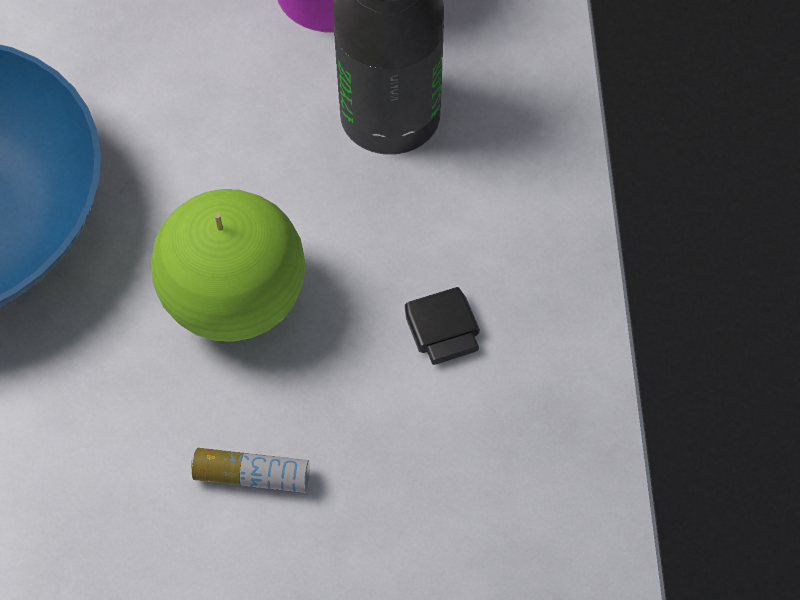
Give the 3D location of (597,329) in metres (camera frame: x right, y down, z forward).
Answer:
(0.092, 0.014, 0.647)

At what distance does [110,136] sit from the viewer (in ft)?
2.299

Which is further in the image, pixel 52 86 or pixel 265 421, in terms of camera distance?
pixel 52 86

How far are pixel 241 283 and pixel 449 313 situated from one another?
0.103m

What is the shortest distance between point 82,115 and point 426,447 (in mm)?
228

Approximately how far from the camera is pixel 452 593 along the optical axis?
586mm

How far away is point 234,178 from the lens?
27.09 inches

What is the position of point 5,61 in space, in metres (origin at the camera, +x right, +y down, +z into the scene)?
(-0.194, -0.117, 0.679)

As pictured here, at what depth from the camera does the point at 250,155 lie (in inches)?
27.36

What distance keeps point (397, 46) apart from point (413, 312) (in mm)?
122

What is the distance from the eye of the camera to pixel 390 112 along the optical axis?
0.664 meters

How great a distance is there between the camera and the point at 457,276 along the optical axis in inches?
26.01

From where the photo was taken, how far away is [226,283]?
594 mm

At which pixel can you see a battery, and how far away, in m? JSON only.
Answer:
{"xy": [250, 470], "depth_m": 0.599}

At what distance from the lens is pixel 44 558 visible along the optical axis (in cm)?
59.4

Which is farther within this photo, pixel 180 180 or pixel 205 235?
pixel 180 180

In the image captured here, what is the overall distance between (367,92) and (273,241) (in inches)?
3.80
